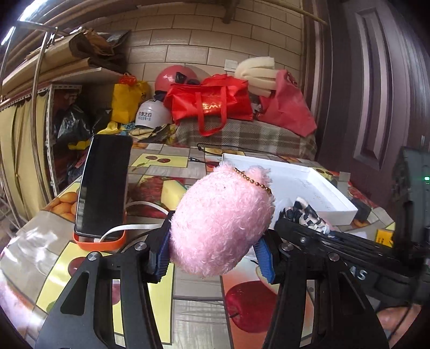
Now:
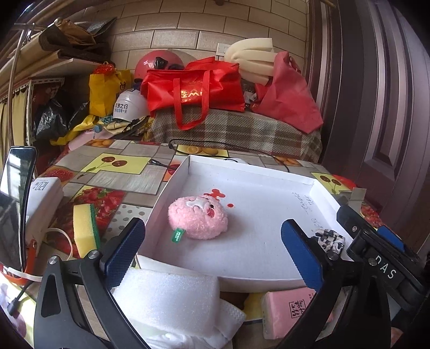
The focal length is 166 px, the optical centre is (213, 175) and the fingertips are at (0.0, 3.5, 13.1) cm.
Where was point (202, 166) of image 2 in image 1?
[233, 161]
